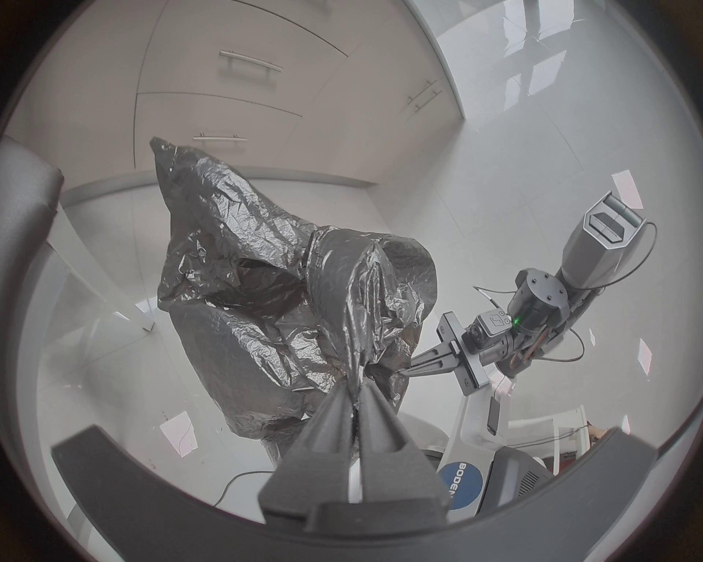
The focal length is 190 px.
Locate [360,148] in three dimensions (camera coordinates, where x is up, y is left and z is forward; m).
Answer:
(0.591, -0.033, 0.737)

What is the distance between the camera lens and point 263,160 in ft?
1.79

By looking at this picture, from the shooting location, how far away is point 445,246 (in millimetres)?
1059

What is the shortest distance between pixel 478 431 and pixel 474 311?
0.97 meters

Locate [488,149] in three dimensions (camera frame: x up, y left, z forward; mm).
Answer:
(687, -706, 732)

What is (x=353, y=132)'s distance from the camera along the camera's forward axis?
2.035 ft

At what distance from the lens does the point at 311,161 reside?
0.69 meters

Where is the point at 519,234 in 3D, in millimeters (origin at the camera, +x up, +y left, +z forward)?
(246, -869, 775)

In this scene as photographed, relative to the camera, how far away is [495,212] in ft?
2.71

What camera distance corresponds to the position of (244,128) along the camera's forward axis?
39.4cm

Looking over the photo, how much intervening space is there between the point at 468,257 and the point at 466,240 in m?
0.10

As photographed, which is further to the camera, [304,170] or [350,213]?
[350,213]

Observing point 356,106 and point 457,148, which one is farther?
point 457,148

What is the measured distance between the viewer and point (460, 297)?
1090 mm

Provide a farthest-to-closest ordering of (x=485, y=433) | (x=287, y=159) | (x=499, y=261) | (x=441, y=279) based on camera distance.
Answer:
(x=441, y=279) > (x=499, y=261) > (x=287, y=159) > (x=485, y=433)

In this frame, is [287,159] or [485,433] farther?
[287,159]

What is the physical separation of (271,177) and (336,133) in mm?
334

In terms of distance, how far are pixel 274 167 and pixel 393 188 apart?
2.598 feet

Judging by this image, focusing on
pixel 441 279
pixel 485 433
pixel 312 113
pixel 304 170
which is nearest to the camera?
pixel 485 433

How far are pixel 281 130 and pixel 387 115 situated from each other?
0.42 metres

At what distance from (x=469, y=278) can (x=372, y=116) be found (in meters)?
0.97

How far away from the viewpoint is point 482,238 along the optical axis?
0.91m

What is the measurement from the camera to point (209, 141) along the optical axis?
364mm
